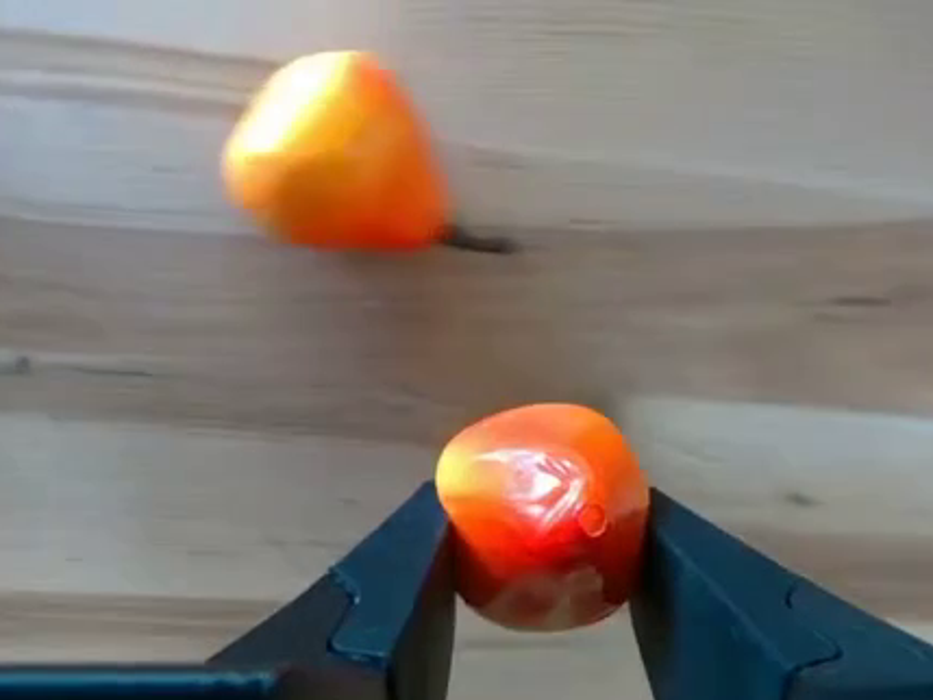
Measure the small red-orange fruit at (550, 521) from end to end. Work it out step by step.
Actual span: about 2.7 cm
Edge pixels: (525, 408), (574, 626)
Apparent span = sqrt((574 - 525)^2 + (626 - 408)^2) = 223 px
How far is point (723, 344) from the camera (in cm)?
13.6
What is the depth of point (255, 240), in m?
0.121
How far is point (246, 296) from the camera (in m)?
0.122
